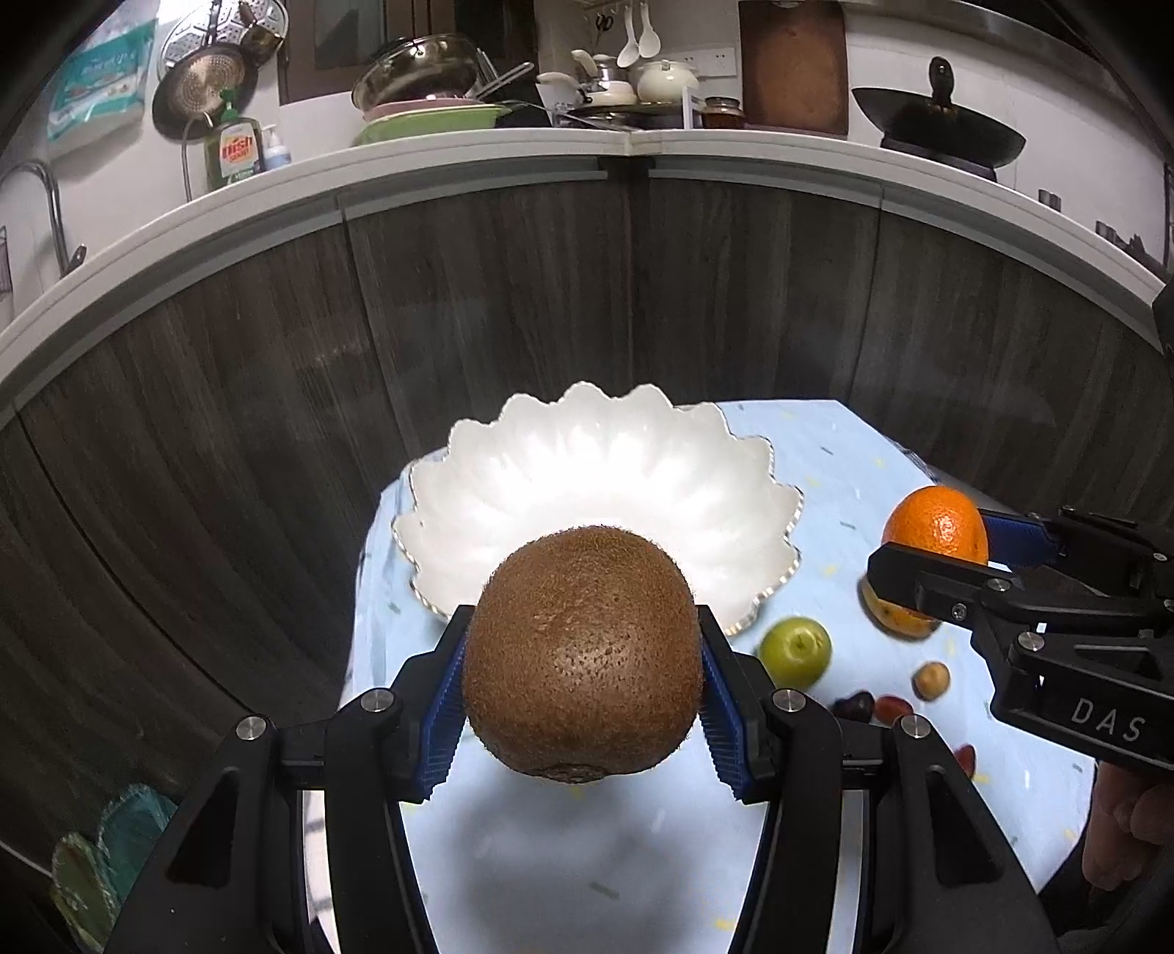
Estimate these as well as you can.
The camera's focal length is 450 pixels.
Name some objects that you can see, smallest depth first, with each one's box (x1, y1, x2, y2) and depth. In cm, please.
- red date: [874, 696, 914, 727], 21.5 cm
- white scalloped bowl: [393, 382, 803, 636], 39.2 cm

